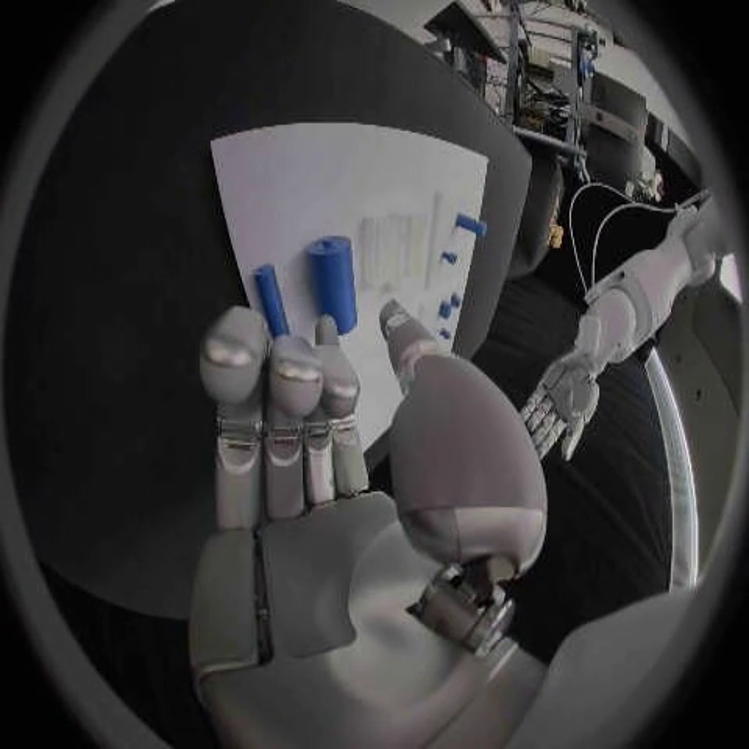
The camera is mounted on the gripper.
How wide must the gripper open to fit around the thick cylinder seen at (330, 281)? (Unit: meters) Just about 0.031 m.
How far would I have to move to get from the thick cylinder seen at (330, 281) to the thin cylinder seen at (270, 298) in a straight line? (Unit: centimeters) Best guess: 4.2 cm.
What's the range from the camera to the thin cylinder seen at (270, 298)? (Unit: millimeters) Somewhere near 128 mm.
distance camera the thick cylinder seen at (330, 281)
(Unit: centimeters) Roughly 14.1 cm from the viewpoint.
